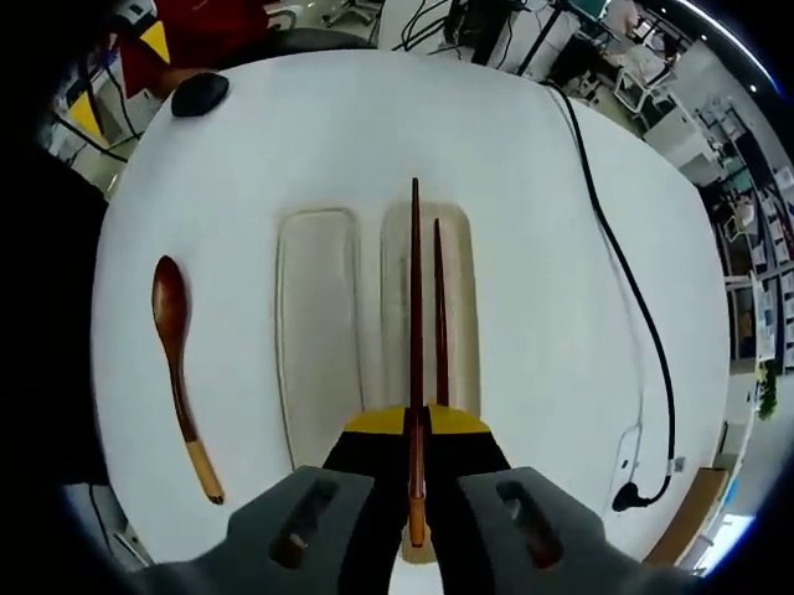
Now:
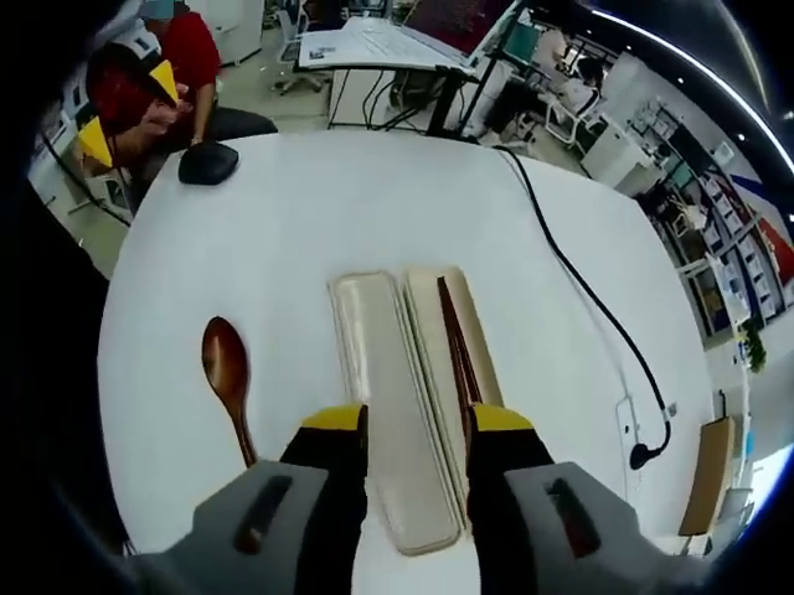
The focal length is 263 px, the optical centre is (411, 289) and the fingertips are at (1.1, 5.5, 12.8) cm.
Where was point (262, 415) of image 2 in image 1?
[197, 365]
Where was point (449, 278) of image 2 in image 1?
[446, 223]
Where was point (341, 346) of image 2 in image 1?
[277, 290]
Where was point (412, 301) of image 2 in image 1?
[384, 247]
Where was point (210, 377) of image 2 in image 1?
[155, 317]
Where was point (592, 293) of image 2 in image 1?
[630, 273]
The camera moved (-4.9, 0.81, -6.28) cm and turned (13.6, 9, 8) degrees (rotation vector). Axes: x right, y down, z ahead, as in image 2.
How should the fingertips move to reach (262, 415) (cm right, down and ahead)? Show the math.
In image 1: (197, 365)
Lens distortion: too large to triangulate
Estimated depth ≈ 15.1 cm
Right of the camera ≈ -10.7 cm
Down from the camera ≈ 9.1 cm
Offset = (right, down, depth) - fingertips = (-10.7, 9.1, 15.1) - (1.1, 5.5, 12.8) = (-11.8, 3.6, 2.3) cm
Is that point where the fingertips would close? no
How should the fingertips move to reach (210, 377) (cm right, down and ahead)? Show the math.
In image 1: (155, 317)
Lens distortion: too large to triangulate
Estimated depth ≈ 14.3 cm
Right of the camera ≈ -14.7 cm
Down from the camera ≈ 6.5 cm
Offset = (right, down, depth) - fingertips = (-14.7, 6.5, 14.3) - (1.1, 5.5, 12.8) = (-15.8, 1.0, 1.5) cm
Is that point where the fingertips would close? no
